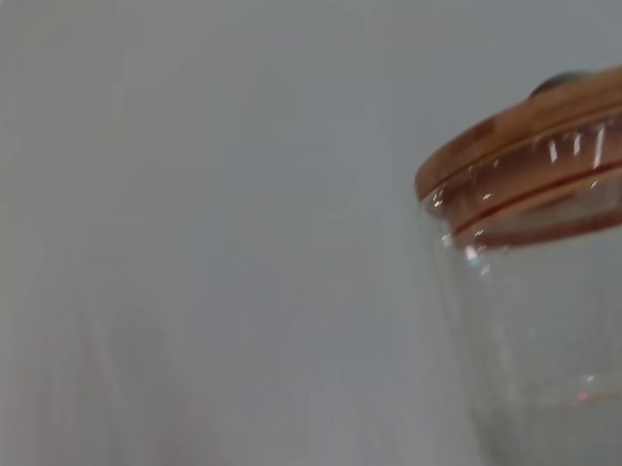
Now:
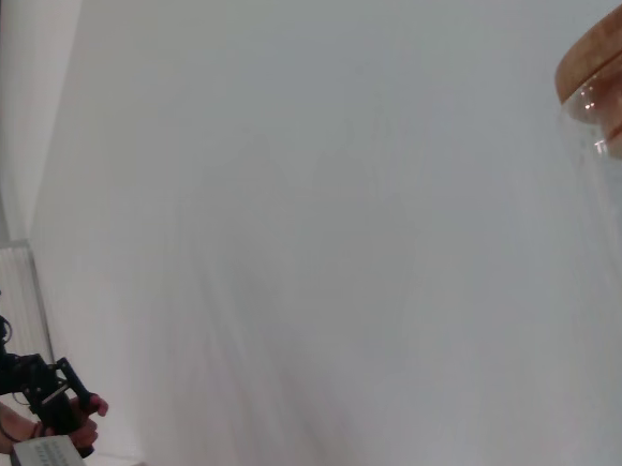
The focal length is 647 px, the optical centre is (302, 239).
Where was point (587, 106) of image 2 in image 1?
[435, 204]
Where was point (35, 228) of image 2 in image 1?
out of view
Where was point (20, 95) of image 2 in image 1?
out of view
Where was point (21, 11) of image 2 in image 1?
out of view
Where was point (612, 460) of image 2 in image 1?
out of view
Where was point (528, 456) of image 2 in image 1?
out of view
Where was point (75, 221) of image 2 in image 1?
out of view
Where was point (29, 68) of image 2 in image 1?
out of view
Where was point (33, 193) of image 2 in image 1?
out of view
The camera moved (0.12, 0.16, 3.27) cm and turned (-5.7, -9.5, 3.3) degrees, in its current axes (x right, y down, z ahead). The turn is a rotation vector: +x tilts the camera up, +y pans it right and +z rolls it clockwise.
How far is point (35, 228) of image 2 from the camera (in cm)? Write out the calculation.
Same point in image 1: out of view, so can't triangulate
Depth by eye ≈ 218.4 cm
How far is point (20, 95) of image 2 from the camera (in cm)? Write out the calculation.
Same point in image 1: out of view, so can't triangulate
Depth by eye ≈ 218.7 cm
